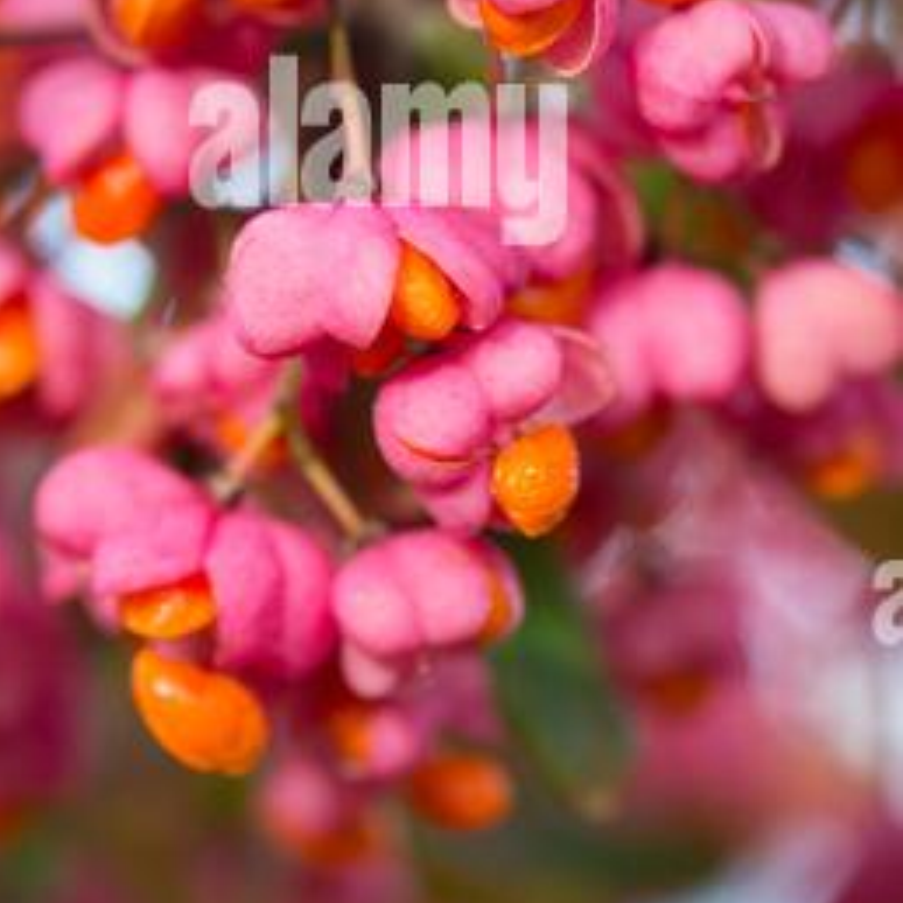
Question: Is the green leaf near [561, 687] nearer than 18 centimeters to the camera or not?
[1] Yes [2] No
Answer: 2

Question: Is the pale pink flower-like capsule near [183, 565] nearer than 28 centimeters to the camera or not?
[1] Yes [2] No
Answer: 1

Question: Is the twig near [348, 99] nearer than 40 centimeters to the camera or not?
[1] No [2] Yes
Answer: 2

Question: Is the orange seed near [197, 715] nearer than 8.8 centimeters to the camera or not?
[1] No [2] Yes
Answer: 1

Question: Is the surface at [299, 565] nearer than 10 centimeters to the camera or not?
[1] No [2] Yes
Answer: 1

Question: Is the surface at [523, 698] nearer than 44 centimeters to the camera or not?
[1] No [2] Yes
Answer: 2

